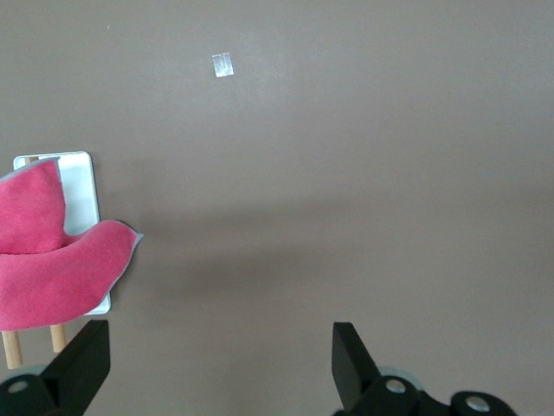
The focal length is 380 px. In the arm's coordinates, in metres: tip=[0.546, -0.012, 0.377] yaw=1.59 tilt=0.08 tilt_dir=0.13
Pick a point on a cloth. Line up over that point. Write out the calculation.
Cloth: pixel (28, 250)
Spot straight below the gripper: (237, 184)
Error right in the image: about -0.241 m
Error up in the image: about -0.052 m
Image right, in the arm's axes = (cos(yaw), sin(yaw)) = (cos(1.59), sin(1.59)) = (-0.019, 1.000)
Image up, in the arm's axes = (-sin(yaw), cos(yaw)) = (-1.000, -0.019)
Move = error right * image right + error up * image up = -0.241 * (-0.019, 1.000) + (-0.052) * (-1.000, -0.019) = (0.057, -0.240) m
New position = tip + move = (0.546, -0.012) + (0.057, -0.240) = (0.603, -0.252) m
Length of the move = sqrt(0.057^2 + (-0.240)^2) = 0.247 m
Already lined up (within 0.02 m)? 0.247 >= 0.02, so no
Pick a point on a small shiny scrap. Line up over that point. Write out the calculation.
Small shiny scrap: pixel (221, 64)
Spot straight below the gripper: (237, 184)
Error right in the image: about -0.017 m
Error up in the image: about 0.166 m
Image right, in the arm's axes = (cos(yaw), sin(yaw)) = (cos(1.59), sin(1.59)) = (-0.019, 1.000)
Image up, in the arm's axes = (-sin(yaw), cos(yaw)) = (-1.000, -0.019)
Move = error right * image right + error up * image up = -0.017 * (-0.019, 1.000) + 0.166 * (-1.000, -0.019) = (-0.166, -0.020) m
New position = tip + move = (0.546, -0.012) + (-0.166, -0.020) = (0.380, -0.032) m
Length of the move = sqrt((-0.166)^2 + (-0.020)^2) = 0.167 m
Already lined up (within 0.02 m)? 0.167 >= 0.02, so no
